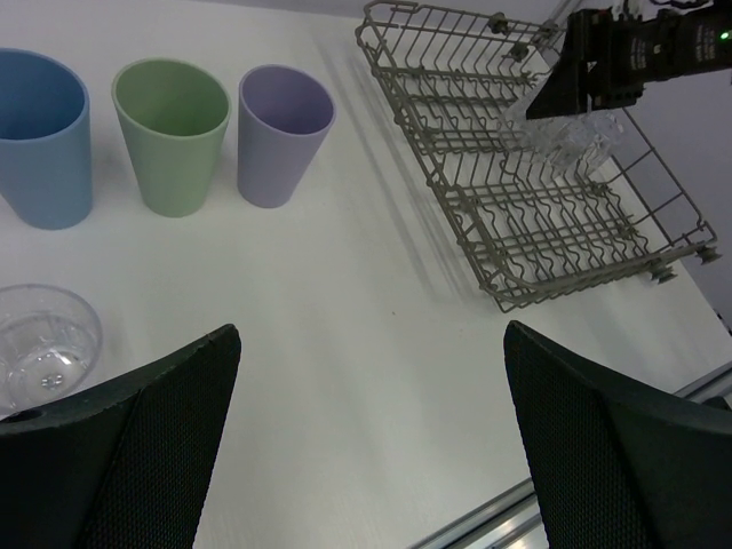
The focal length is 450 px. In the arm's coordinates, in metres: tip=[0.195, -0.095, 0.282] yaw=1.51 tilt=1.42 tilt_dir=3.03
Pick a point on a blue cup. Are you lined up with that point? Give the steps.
Blue cup: pixel (44, 97)
Where the gripper would land if lowered vertically: (253, 455)
Gap right in the picture ≈ -0.207 m
Gap up in the picture ≈ 0.236 m
Picture right, in the arm's axes = (cos(yaw), sin(yaw)) = (cos(1.51), sin(1.51)) = (0.061, 0.998)
Picture up, in the arm's axes = (-sin(yaw), cos(yaw)) = (-0.998, 0.061)
Move = gap right · picture right + gap up · picture up = -0.207 · (0.061, 0.998) + 0.236 · (-0.998, 0.061) = (-0.248, -0.192) m
Target = tip + move = (0.195, -0.095) + (-0.248, -0.192) = (-0.053, -0.287) m
Length of the move = √((-0.248)² + (-0.192)²) = 0.314 m
Lined up (within 0.02 m)? 0.314 ≥ 0.02, so no
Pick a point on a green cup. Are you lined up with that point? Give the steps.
Green cup: pixel (174, 109)
Where the gripper would land if lowered vertically: (253, 455)
Gap right in the picture ≈ -0.120 m
Gap up in the picture ≈ 0.273 m
Picture right, in the arm's axes = (cos(yaw), sin(yaw)) = (cos(1.51), sin(1.51)) = (0.061, 0.998)
Picture up, in the arm's axes = (-sin(yaw), cos(yaw)) = (-0.998, 0.061)
Move = gap right · picture right + gap up · picture up = -0.120 · (0.061, 0.998) + 0.273 · (-0.998, 0.061) = (-0.280, -0.103) m
Target = tip + move = (0.195, -0.095) + (-0.280, -0.103) = (-0.085, -0.198) m
Length of the move = √((-0.280)² + (-0.103)²) = 0.298 m
Lined up (within 0.02 m)? 0.298 ≥ 0.02, so no
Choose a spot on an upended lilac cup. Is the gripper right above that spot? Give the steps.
Upended lilac cup: pixel (286, 108)
Where the gripper would land if lowered vertically: (253, 455)
Gap right in the picture ≈ -0.022 m, after correcting for the viewing angle (in raw pixels, the point is right of the landing spot)
Gap up in the picture ≈ 0.310 m
Picture right, in the arm's axes = (cos(yaw), sin(yaw)) = (cos(1.51), sin(1.51)) = (0.061, 0.998)
Picture up, in the arm's axes = (-sin(yaw), cos(yaw)) = (-0.998, 0.061)
Move = gap right · picture right + gap up · picture up = -0.022 · (0.061, 0.998) + 0.310 · (-0.998, 0.061) = (-0.311, -0.003) m
Target = tip + move = (0.195, -0.095) + (-0.311, -0.003) = (-0.116, -0.098) m
Length of the move = √((-0.311)² + (-0.003)²) = 0.311 m
Lined up (within 0.02 m)? 0.311 ≥ 0.02, so no
